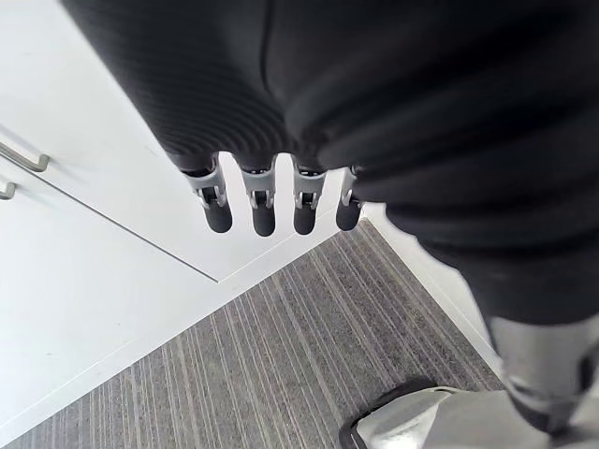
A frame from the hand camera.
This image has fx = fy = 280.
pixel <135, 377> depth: 69 cm
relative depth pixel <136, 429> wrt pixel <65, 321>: 8 cm
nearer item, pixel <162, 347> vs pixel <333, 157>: Pixel <333, 157>
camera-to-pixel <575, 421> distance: 14 cm
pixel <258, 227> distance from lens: 19 cm
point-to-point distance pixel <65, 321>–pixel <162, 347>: 22 cm
